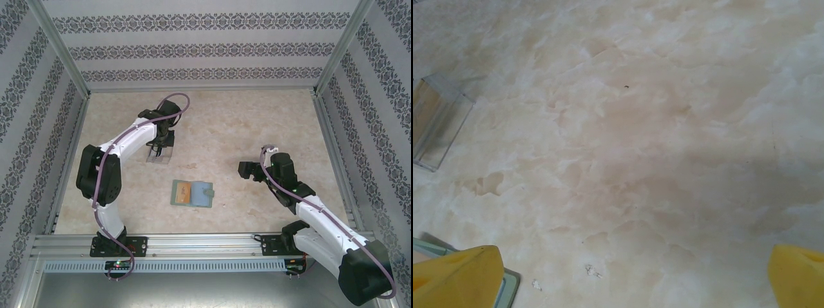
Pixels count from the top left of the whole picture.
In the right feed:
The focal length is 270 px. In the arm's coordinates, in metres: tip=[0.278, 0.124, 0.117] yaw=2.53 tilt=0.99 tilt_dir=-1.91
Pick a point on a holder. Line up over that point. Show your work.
Holder: pixel (508, 291)
Going straight down, the gripper lands at: (696, 278)
Gap right in the image ≈ -0.156 m
Gap up in the image ≈ -0.007 m
Image right, in the arm's axes = (cos(yaw), sin(yaw)) = (cos(2.53), sin(2.53)) = (-0.819, 0.574)
Image up, in the arm's axes = (-sin(yaw), cos(yaw)) = (-0.574, -0.819)
Move = gap right × image right + gap up × image up = -0.156 × (-0.819, 0.574) + (-0.007) × (-0.574, -0.819) = (0.132, -0.084) m
New position = tip + move = (0.278, 0.124) + (0.132, -0.084) = (0.410, 0.040) m
Distance to move = √(0.132² + (-0.084)²) = 0.156 m
Lined up already (within 0.02 m)? 0.156 ≥ 0.02, so no
